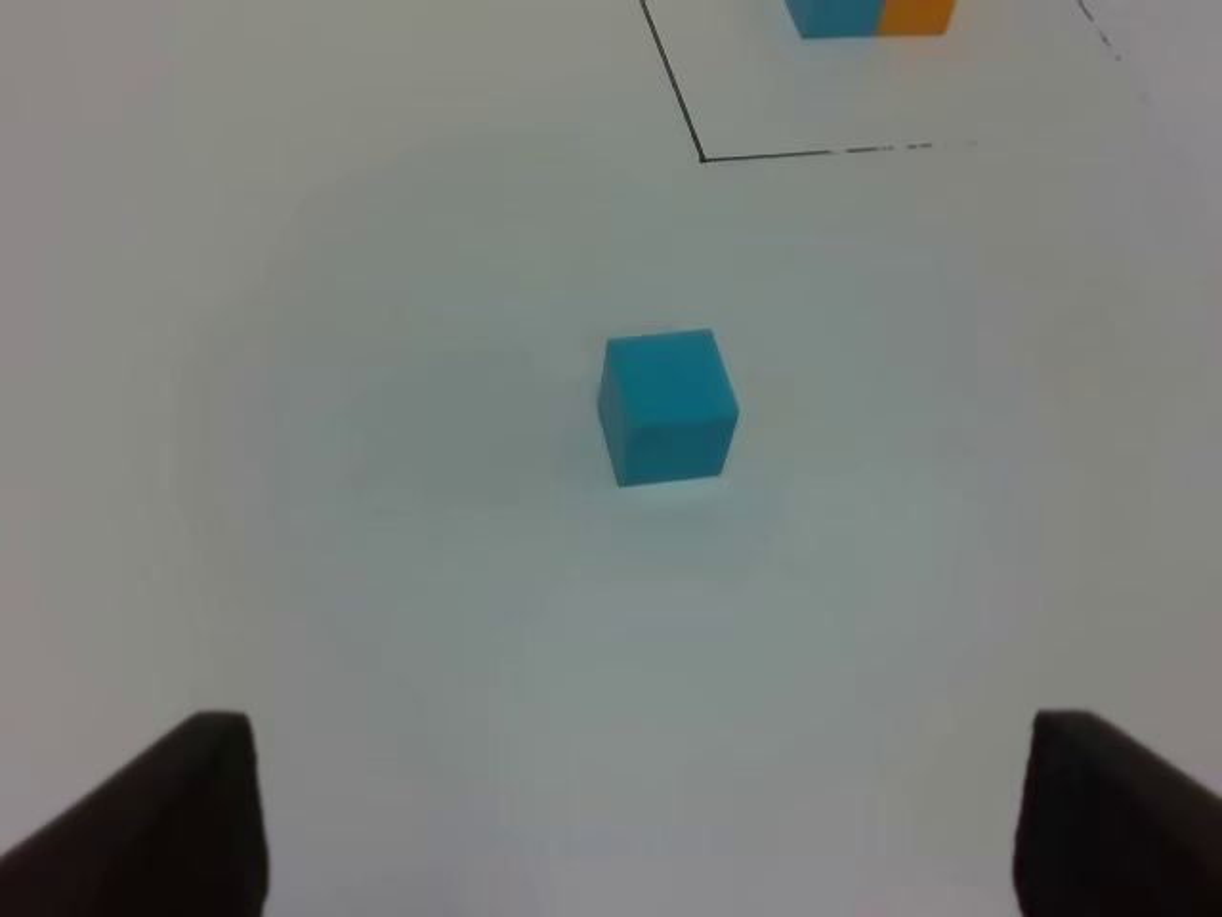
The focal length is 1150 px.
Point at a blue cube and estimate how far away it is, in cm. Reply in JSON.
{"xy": [667, 405], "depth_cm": 36.6}
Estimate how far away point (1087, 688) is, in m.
0.369
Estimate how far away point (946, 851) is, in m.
0.331
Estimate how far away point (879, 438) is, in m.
0.420
